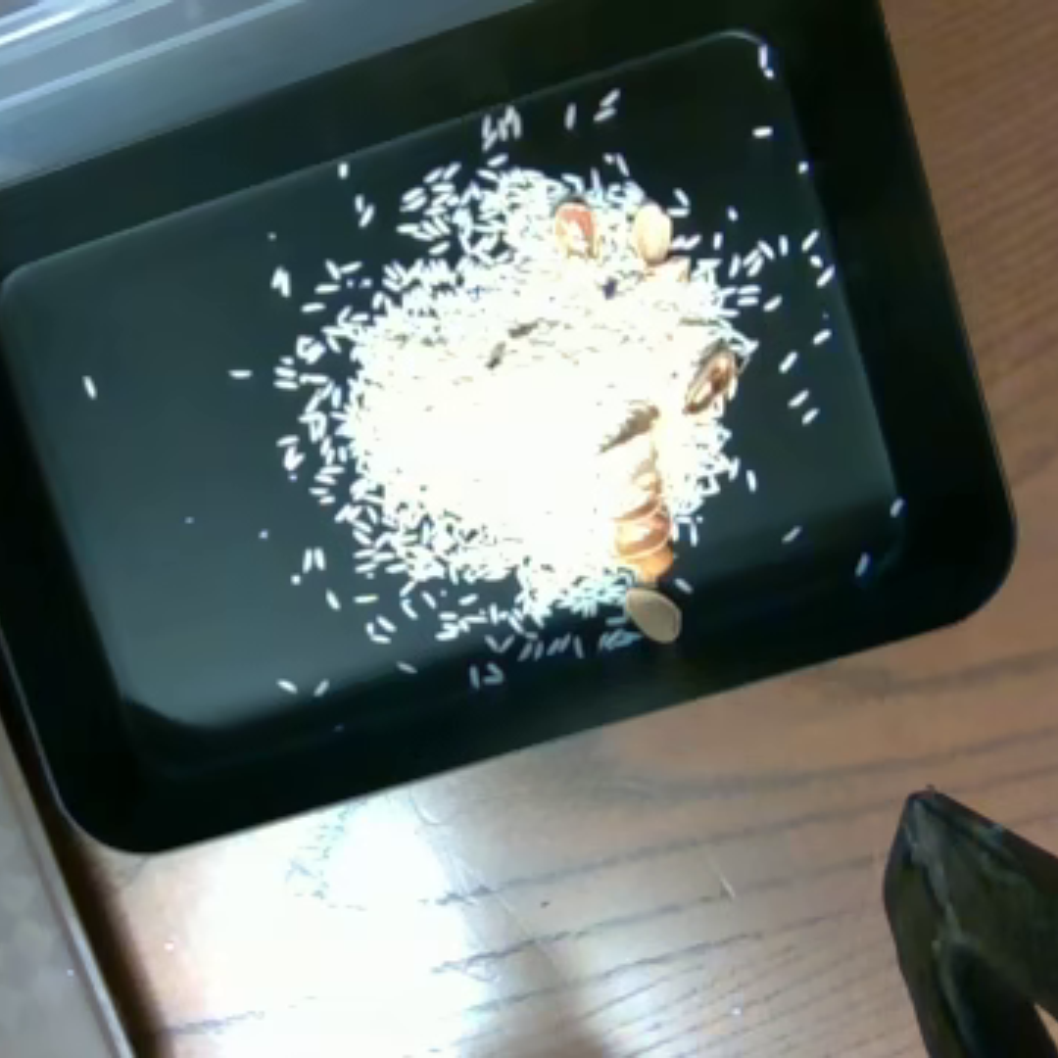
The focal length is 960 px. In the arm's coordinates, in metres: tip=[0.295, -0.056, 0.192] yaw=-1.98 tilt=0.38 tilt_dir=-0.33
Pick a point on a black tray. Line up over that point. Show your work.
Black tray: at (77, 280)
Going straight down, the gripper lands at: (429, 602)
Gap right in the picture ≈ -0.109 m
Gap up in the picture ≈ 0.099 m
Picture right, in the arm's axes = (cos(yaw), sin(yaw)) = (cos(-1.98), sin(-1.98)) = (-0.398, -0.917)
Picture up, in the arm's axes = (-sin(yaw), cos(yaw)) = (0.917, -0.398)
Move = gap right × picture right + gap up × picture up = -0.109 × (-0.398, -0.917) + 0.099 × (0.917, -0.398) = (0.134, 0.061) m
Goal = tip + move = (0.295, -0.056) + (0.134, 0.061) = (0.429, 0.005) m
Length of the move = √(0.134² + 0.061²) = 0.147 m
Lined up already (within 0.02 m)? 0.147 ≥ 0.02, so no
